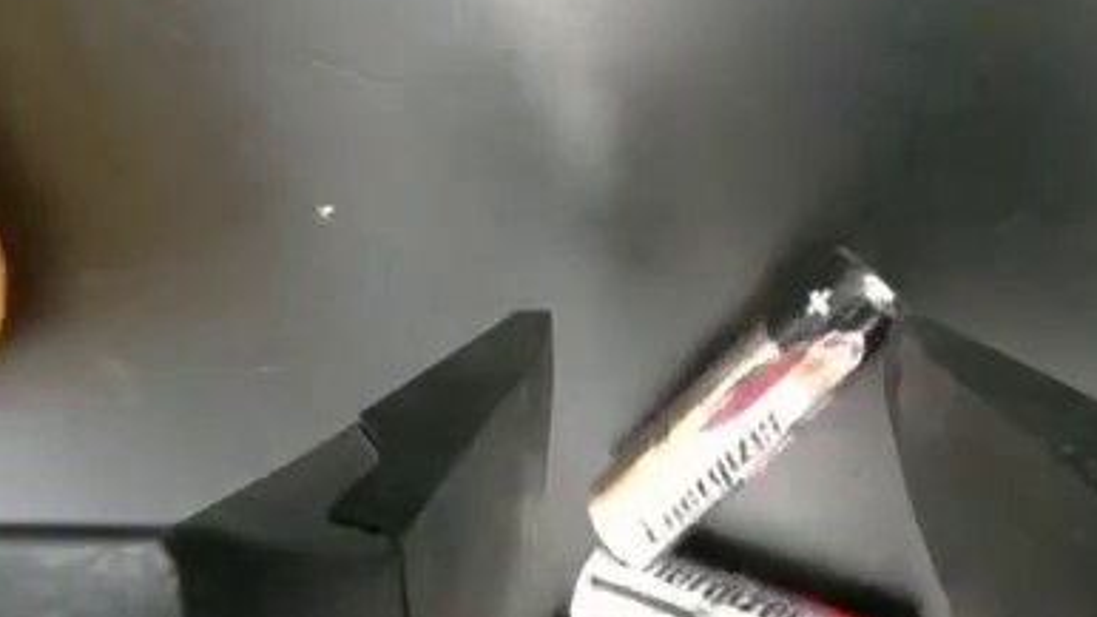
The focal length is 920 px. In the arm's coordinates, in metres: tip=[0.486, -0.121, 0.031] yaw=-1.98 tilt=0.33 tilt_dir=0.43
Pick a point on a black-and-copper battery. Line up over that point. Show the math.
Black-and-copper battery: at (765, 388)
Going straight down, the gripper lands at: (735, 346)
Gap right in the image ≈ 0.004 m
Gap up in the image ≈ -0.005 m
Image right, in the arm's axes = (cos(yaw), sin(yaw)) = (cos(-1.98), sin(-1.98)) = (-0.398, -0.917)
Image up, in the arm's axes = (-sin(yaw), cos(yaw)) = (0.917, -0.398)
Move = gap right * image right + gap up * image up = 0.004 * (-0.398, -0.917) + (-0.005) * (0.917, -0.398) = (-0.006, -0.002) m
New position = tip + move = (0.486, -0.121) + (-0.006, -0.002) = (0.480, -0.123) m
Length of the move = sqrt((-0.006)^2 + (-0.002)^2) = 0.006 m
Lined up already (within 0.02 m)? 0.006 < 0.02, so yes
